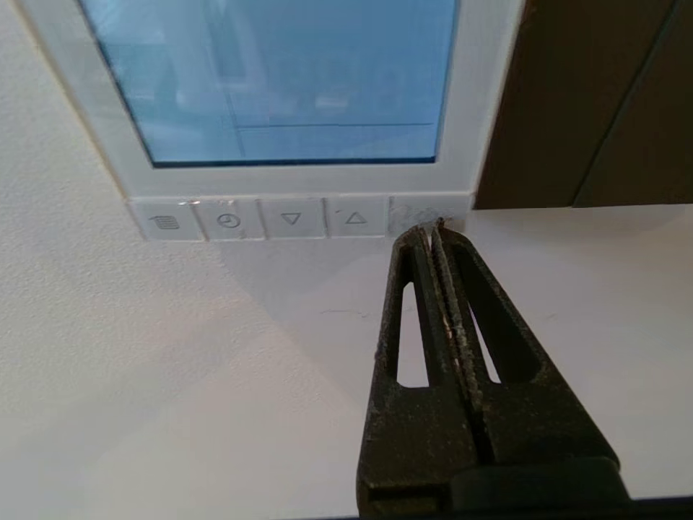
### From where this photo was taken, how far away is the spot at 567,69, in centimeters? Number only.
9.0

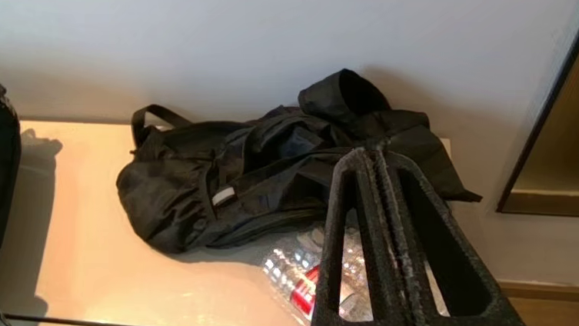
### From where this photo was taken, how far away is the spot at 196,65, in centimeters? Number only.
76.2

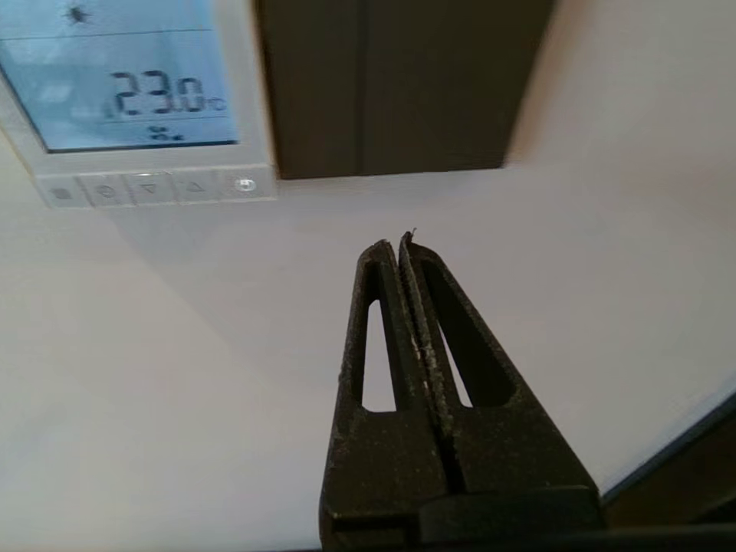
### From where this photo was taken, how far away is the spot at 368,25, in centimeters? Number only.
14.3

